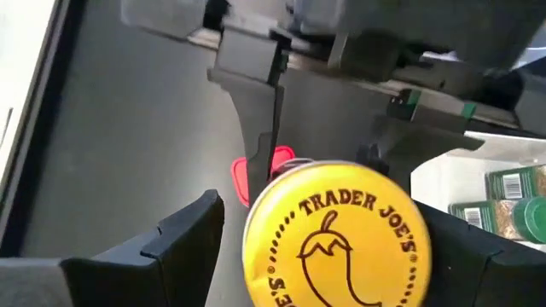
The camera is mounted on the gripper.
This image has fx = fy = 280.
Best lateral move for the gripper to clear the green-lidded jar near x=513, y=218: left.
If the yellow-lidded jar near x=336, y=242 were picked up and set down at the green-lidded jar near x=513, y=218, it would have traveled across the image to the right.
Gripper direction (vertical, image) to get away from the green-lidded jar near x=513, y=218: up.
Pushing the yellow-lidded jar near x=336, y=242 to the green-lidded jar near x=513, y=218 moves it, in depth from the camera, farther
